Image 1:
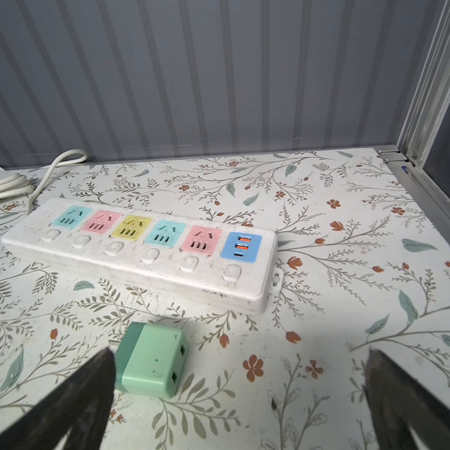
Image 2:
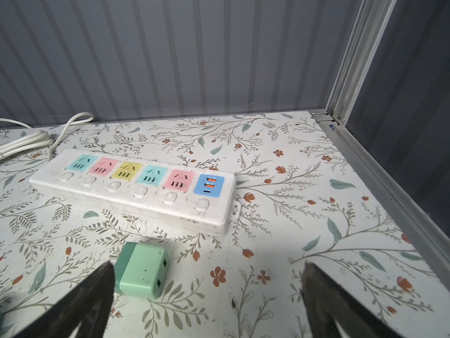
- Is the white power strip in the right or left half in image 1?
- left
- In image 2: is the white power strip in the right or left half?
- left
